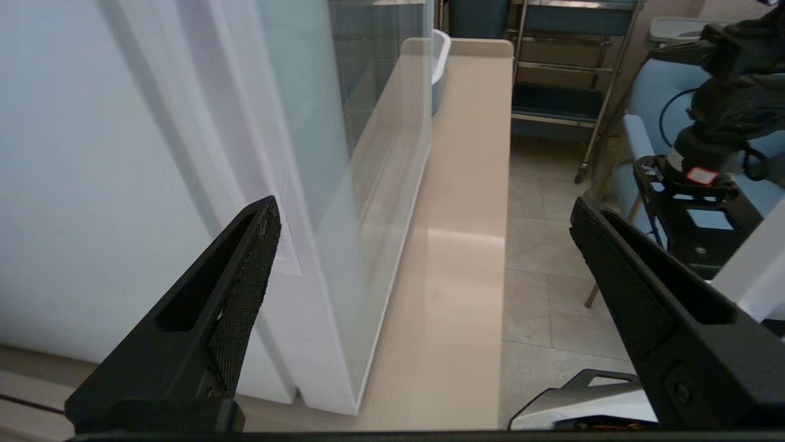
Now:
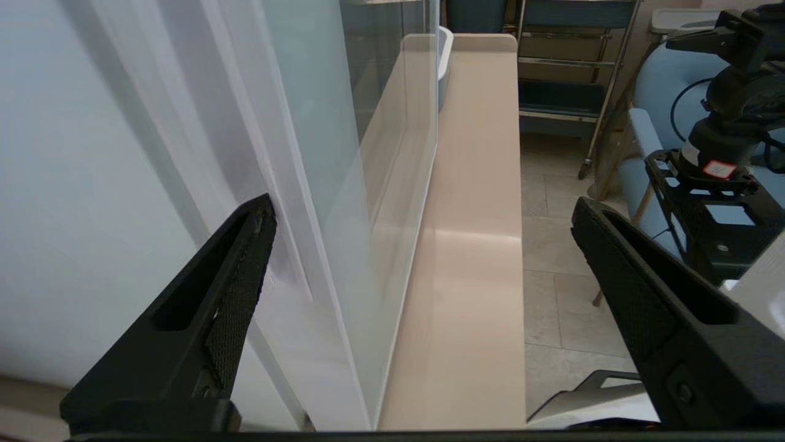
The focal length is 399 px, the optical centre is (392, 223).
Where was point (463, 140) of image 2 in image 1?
[457, 144]
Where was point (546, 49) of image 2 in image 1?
[547, 54]
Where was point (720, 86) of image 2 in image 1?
[704, 97]
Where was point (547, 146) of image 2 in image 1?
[546, 150]
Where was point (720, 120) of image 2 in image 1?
[703, 128]
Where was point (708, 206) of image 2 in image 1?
[689, 211]
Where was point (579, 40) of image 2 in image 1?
[579, 45]
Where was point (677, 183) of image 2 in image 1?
[662, 188]
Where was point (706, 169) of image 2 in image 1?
[689, 175]
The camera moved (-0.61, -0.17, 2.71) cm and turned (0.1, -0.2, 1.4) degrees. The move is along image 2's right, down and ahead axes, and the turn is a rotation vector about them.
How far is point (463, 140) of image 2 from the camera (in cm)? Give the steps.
In image 1: (457, 144)
Lens distortion: small
With the camera's turn undone = (457, 144) rotated by (-0.1, 0.2, -1.4) degrees = (456, 143)
Disparity in x = 456 - 463 = -7 px, too small to triangulate
Estimated depth: about 58.1 cm
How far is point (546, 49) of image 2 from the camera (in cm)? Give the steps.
In image 1: (547, 54)
Lens distortion: small
With the camera's turn undone = (547, 54) rotated by (-0.1, 0.2, -1.4) degrees = (544, 51)
Disparity in x = 544 - 546 = -2 px, too small to triangulate
Estimated depth: about 237.5 cm
